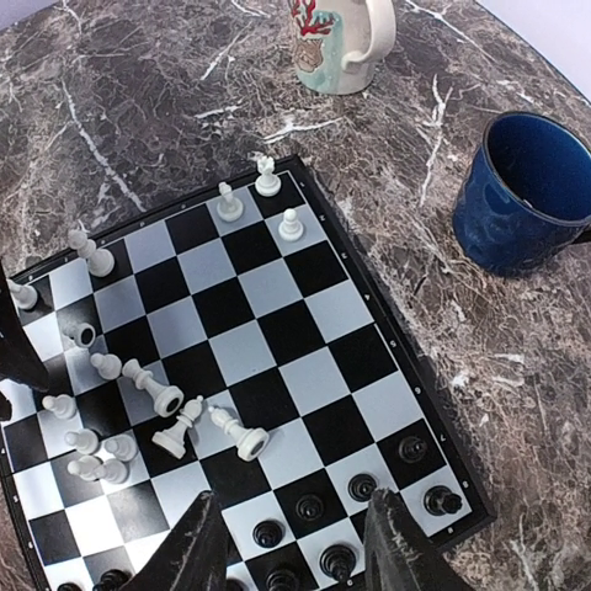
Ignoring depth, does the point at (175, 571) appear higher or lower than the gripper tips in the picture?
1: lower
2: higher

1

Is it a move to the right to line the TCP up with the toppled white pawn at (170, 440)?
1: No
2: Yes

1

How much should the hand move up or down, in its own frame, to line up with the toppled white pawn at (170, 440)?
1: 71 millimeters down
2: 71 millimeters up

1

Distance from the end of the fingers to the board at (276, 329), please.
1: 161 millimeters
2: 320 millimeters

1

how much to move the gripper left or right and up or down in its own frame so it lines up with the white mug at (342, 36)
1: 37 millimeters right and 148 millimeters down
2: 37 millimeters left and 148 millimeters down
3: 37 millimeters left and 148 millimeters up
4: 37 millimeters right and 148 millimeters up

4

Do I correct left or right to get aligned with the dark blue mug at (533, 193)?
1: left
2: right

2

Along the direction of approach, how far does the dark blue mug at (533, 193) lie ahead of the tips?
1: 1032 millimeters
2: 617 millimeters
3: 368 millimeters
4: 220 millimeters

4

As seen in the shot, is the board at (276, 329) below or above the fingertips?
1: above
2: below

1

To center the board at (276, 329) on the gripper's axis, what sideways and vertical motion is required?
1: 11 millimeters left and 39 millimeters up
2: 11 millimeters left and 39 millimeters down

2

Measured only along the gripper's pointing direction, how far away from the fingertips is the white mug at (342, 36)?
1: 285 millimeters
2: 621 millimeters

1

